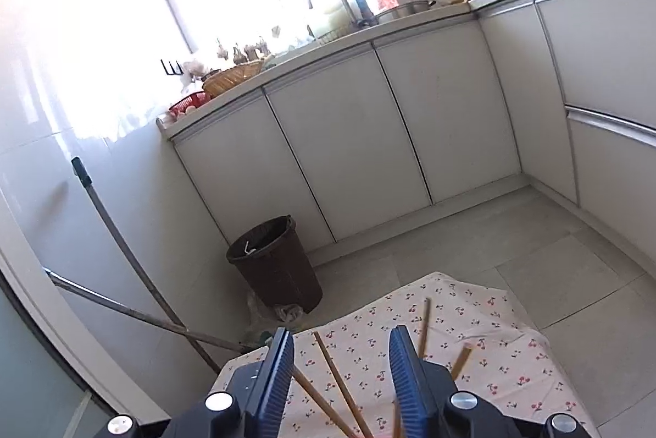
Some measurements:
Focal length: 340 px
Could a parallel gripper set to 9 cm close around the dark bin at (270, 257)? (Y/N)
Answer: N
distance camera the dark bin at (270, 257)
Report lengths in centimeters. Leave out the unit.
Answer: 102.7
